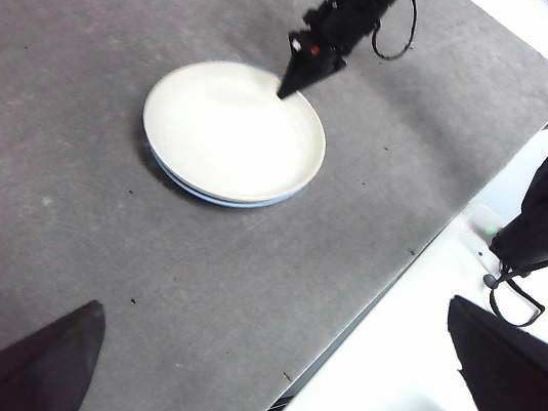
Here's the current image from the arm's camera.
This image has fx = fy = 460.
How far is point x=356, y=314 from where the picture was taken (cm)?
48.9cm
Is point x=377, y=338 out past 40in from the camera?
no
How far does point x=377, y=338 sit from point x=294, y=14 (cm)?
53.5cm
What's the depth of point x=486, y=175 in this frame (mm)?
669mm
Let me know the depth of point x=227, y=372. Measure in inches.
16.6in
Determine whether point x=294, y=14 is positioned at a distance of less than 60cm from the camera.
no
